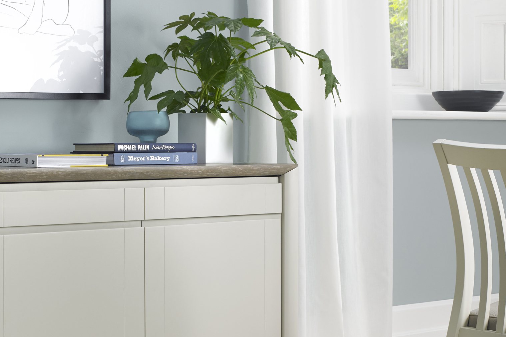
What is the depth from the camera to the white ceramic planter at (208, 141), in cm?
248.6
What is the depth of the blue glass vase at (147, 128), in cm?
243.0
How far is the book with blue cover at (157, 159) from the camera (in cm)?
225.6
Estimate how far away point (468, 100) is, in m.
3.385
